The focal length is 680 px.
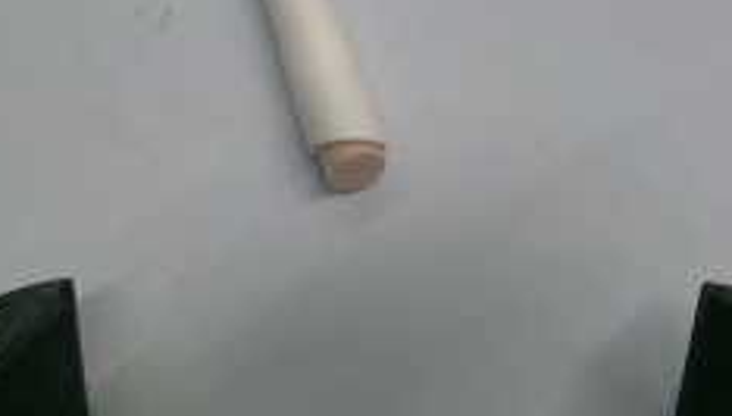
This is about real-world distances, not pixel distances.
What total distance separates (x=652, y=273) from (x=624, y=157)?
0.077 ft

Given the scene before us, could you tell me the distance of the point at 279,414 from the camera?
3.88 inches

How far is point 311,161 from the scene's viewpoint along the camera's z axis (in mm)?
123

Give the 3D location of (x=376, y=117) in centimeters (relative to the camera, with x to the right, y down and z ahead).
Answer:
(0.2, -1.5, 11.8)

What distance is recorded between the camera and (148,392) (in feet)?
0.325

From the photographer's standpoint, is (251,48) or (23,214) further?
(251,48)

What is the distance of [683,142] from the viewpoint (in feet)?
0.426

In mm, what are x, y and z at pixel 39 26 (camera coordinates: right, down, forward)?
(-67, -37, 138)

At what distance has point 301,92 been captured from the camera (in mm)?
119

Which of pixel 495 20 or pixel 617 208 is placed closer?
pixel 617 208

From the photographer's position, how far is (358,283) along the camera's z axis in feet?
0.364

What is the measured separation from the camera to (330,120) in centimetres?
11.4

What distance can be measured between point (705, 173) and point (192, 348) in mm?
95

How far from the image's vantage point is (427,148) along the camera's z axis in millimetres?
126

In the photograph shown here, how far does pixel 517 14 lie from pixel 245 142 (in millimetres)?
63

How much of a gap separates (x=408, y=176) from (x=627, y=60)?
2.07 inches

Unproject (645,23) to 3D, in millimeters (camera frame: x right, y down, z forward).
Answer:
(57, -37, 146)

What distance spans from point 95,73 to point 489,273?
84 millimetres

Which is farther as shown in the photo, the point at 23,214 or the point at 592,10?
the point at 592,10

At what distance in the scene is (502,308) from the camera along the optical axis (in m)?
0.110

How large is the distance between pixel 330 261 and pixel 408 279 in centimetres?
1.3
